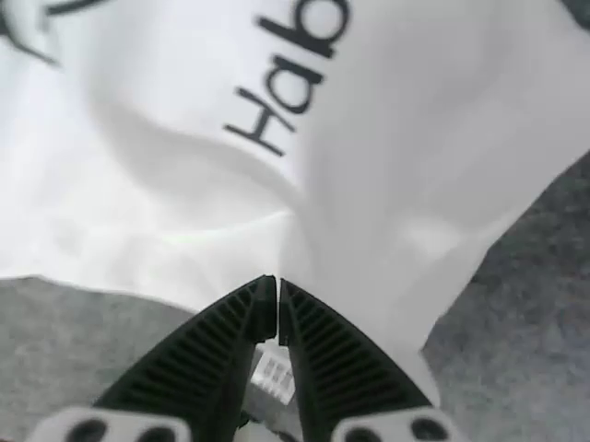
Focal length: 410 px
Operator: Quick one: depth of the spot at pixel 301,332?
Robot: 106 millimeters
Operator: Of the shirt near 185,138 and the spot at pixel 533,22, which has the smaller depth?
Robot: The spot at pixel 533,22
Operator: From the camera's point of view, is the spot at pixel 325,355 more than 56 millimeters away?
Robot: Yep
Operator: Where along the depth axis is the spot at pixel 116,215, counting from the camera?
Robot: 157 millimeters
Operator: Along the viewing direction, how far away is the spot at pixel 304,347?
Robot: 100 millimeters
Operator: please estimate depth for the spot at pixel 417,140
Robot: 120 millimeters
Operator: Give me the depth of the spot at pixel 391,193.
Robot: 125 millimeters
